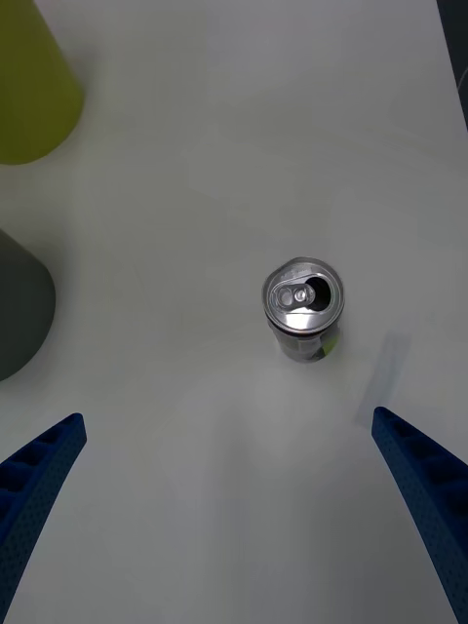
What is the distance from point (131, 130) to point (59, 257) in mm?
176

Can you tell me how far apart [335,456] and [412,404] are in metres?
0.07

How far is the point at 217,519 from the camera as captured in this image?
309 mm

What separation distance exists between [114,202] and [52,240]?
8.4cm

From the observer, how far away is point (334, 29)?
1.424 ft

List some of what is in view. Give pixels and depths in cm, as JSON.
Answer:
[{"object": "can", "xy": [302, 310], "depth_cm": 24.2}]

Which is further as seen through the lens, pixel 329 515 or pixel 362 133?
pixel 362 133

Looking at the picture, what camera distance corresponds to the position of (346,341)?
33.0cm

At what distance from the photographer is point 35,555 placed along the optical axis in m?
0.33

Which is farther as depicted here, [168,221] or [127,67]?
[127,67]

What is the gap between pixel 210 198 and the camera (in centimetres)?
40.4

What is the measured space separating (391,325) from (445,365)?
0.05 meters

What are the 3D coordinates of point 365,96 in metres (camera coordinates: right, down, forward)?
(0.139, -0.230, 0.400)

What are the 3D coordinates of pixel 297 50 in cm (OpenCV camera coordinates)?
(7.5, -30.4, 43.8)

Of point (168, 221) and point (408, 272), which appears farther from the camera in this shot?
point (168, 221)

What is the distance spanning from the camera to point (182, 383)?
13.76 inches

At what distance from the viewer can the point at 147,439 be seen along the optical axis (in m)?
0.34

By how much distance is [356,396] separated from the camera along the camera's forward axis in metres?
0.32
